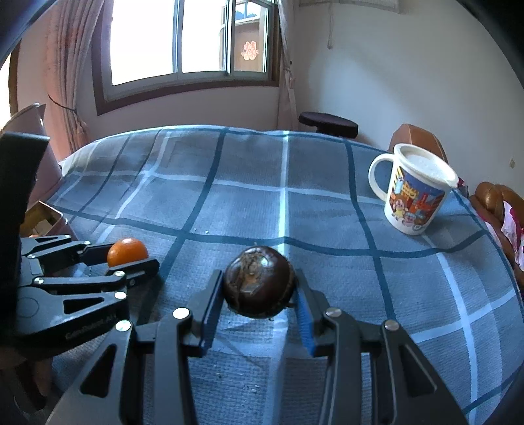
Input: The dark brown round fruit: how wide? (Unit: cm) Digits only.
Output: 4.0
Input: which one closer to camera, the cartoon-printed mug or the dark brown round fruit?
Output: dark brown round fruit
